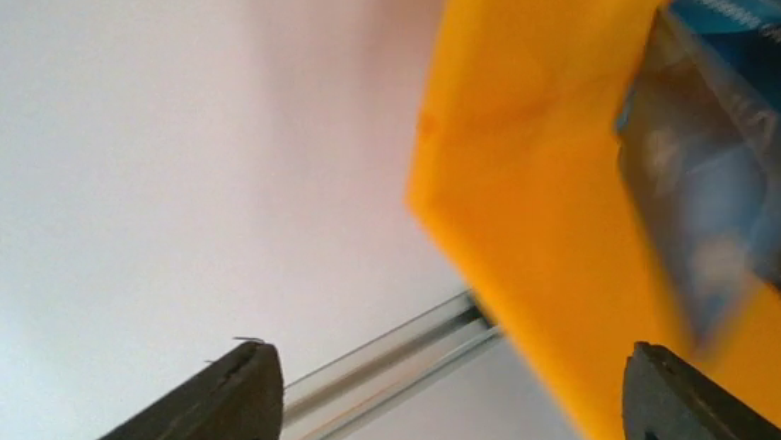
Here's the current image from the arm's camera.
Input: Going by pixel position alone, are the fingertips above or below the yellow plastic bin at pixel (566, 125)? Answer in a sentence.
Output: In the picture, the fingertips are below the yellow plastic bin at pixel (566, 125).
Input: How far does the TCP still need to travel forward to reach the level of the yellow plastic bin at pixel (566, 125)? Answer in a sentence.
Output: Ignoring sideways offset, the yellow plastic bin at pixel (566, 125) is ahead of the fingertips along the gripper's axis by 0.090 metres.
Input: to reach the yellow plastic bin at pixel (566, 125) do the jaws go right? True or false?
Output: true
